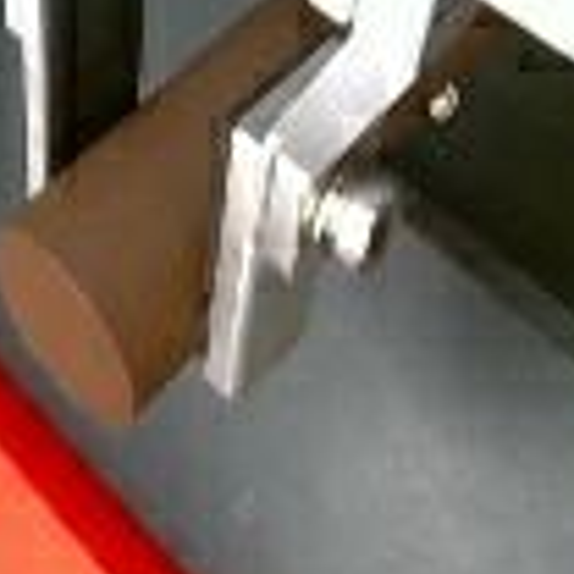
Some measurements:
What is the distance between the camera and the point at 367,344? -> 12.8 inches.
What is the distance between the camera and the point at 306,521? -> 12.9 inches.
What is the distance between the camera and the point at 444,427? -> 12.3 inches.
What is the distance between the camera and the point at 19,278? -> 5.4 inches.
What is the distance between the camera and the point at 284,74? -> 4.9 inches.
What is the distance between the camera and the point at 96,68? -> 5.7 inches.
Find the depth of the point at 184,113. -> 5.9 inches.
